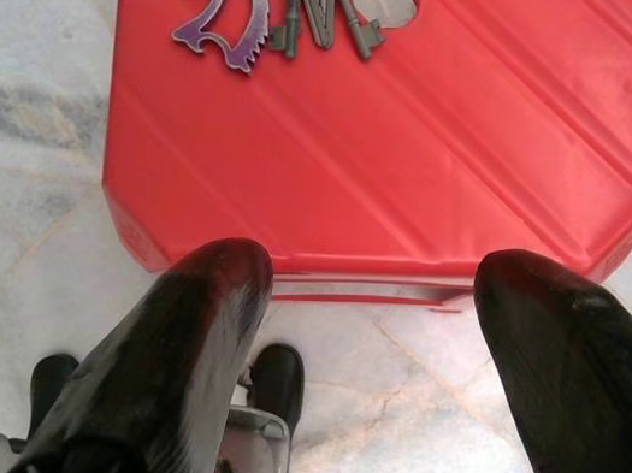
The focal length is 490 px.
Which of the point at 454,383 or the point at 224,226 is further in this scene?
the point at 454,383

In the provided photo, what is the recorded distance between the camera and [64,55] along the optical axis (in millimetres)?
679

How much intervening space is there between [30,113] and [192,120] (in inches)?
22.43

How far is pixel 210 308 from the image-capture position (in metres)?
0.07

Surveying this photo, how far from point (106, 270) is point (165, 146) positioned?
18.98 inches

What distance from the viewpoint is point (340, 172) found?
0.728ft

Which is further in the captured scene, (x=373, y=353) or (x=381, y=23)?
(x=373, y=353)

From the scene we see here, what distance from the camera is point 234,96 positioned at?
227 millimetres

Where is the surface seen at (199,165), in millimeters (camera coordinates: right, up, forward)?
(-54, 33, 224)

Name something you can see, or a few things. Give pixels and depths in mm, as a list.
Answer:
- fob [225, 9]: 227 mm

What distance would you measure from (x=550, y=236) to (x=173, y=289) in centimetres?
19.5

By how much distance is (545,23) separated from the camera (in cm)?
22.9

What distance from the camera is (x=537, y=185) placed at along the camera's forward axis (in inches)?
8.67

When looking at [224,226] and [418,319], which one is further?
[418,319]

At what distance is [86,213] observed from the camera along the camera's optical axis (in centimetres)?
66.0

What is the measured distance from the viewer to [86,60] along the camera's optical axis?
2.222 feet

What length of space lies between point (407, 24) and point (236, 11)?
0.08 m

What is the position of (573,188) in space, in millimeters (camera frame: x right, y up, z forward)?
(119, 22, 220)
